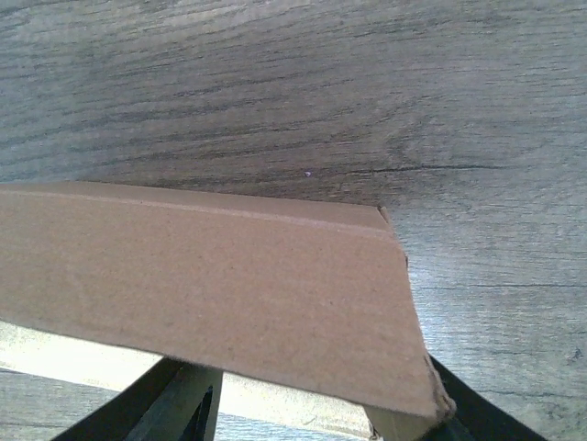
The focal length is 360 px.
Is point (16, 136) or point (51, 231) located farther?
point (16, 136)

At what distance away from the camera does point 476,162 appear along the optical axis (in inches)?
6.60

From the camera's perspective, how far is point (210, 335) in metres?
0.07

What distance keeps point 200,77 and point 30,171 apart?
0.402 ft

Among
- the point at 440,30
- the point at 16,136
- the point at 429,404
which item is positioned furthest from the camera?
the point at 16,136

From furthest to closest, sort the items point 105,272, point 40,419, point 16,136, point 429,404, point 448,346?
point 40,419, point 16,136, point 448,346, point 105,272, point 429,404

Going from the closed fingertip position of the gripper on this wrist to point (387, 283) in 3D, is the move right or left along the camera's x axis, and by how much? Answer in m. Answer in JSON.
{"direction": "right", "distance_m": 0.022}

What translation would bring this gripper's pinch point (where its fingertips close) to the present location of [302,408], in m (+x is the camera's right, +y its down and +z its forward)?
(0.004, 0.072, 0.106)

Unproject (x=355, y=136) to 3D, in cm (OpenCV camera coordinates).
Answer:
(3.1, -4.1, 17.6)

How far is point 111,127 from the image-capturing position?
200 millimetres

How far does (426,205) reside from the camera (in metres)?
0.17

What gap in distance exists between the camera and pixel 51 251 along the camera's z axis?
0.10 metres

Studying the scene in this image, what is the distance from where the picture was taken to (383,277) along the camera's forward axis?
9.1 centimetres

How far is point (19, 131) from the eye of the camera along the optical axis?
0.693 ft

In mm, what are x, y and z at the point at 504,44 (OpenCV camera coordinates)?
(95, -78, 157)

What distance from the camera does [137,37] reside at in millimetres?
188

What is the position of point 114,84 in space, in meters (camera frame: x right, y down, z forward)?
(-0.098, -0.075, 0.195)

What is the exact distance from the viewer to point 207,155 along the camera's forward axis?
0.19m

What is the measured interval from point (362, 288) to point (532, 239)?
128mm

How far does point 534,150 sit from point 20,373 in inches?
13.18

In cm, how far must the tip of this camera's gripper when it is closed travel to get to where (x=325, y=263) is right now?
2.4

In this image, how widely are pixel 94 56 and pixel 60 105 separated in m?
0.04

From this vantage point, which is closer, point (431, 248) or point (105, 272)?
point (105, 272)

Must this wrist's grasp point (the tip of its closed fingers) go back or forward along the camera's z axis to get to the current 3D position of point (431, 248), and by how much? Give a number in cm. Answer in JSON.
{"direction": "forward", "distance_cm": 8.3}

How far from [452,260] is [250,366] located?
14.3 centimetres

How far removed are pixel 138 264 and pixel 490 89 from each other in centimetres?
16.3
